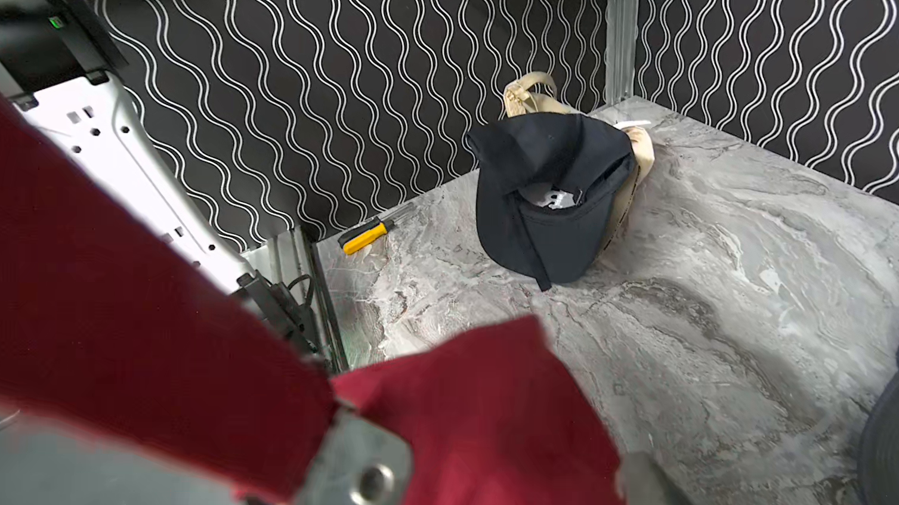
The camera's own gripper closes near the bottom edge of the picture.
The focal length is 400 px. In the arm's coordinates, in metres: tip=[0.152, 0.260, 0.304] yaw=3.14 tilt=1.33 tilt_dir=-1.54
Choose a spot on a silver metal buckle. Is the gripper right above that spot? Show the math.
Silver metal buckle: pixel (357, 480)
Spot straight below the gripper: below the picture
Error right in the picture ≈ -0.026 m
Error up in the picture ≈ -0.006 m (measured parallel to the ground, though from here the point appears above the landing spot)
Picture right, in the arm's axes = (cos(yaw), sin(yaw)) = (cos(3.14), sin(3.14)) = (-1.000, 0.002)
Picture up, in the arm's axes = (-sin(yaw), cos(yaw)) = (-0.002, -1.000)
Move = error right × picture right + error up × picture up = -0.026 × (-1.000, 0.002) + (-0.006) × (-0.002, -1.000) = (0.026, 0.006) m
Target = tip + move = (0.152, 0.260) + (0.026, 0.006) = (0.178, 0.266) m
Distance to move = √(0.026² + 0.006²) = 0.027 m
Lined up (within 0.02 m)? 0.027 ≥ 0.02, so no
